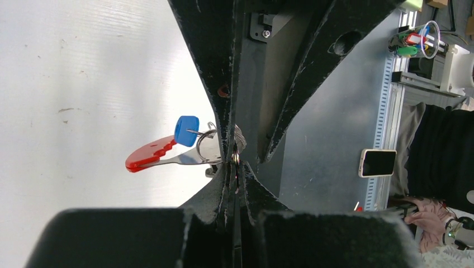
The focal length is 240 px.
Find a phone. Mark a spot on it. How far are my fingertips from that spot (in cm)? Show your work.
Where the fingertips would meet: at (237, 166), depth ≈ 14.9 cm
Phone: at (377, 159), depth ≈ 69.6 cm
Forward = object depth - fingertip depth = 69.6 - 14.9 = 54.7 cm
Right of the fingertips ≈ 39.8 cm
Down from the fingertips ≈ 4.9 cm
Total distance = √(forward² + right² + down²) = √(54.7² + 39.8² + 4.9²) = 67.8 cm
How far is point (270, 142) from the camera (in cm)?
11.8
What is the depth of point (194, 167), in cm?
42.7
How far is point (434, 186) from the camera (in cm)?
90.0
